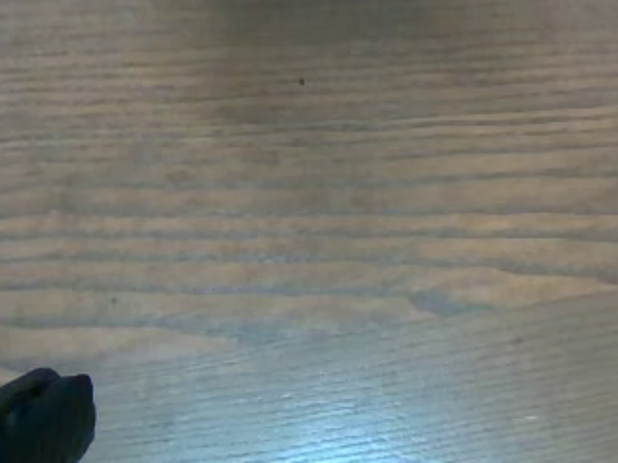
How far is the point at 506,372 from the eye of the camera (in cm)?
29.0

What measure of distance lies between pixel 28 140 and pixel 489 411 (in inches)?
9.47

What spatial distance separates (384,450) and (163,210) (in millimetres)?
146

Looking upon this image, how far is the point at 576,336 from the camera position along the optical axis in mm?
291

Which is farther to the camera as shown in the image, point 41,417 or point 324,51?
point 324,51

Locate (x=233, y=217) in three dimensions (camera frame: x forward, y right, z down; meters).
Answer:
(0.290, -0.033, -0.007)

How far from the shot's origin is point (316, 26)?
29.3 centimetres

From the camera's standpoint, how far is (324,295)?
0.290 metres

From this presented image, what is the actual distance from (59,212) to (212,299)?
0.077 m

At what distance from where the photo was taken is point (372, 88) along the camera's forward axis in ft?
0.959

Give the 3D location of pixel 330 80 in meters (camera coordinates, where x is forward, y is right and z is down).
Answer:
(0.292, 0.011, -0.071)

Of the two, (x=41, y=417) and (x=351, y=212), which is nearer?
(x=41, y=417)

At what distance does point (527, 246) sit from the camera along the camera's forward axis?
0.291 meters

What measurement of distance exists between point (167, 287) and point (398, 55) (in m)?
0.150

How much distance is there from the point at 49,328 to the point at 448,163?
19.1cm

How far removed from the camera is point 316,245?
11.44 inches

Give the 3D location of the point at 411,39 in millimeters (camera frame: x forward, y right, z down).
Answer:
(293, 49, -92)

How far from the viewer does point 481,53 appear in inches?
11.55

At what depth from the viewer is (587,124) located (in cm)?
29.3

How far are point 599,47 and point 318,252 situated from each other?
0.173 meters

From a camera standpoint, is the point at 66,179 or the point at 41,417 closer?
the point at 41,417
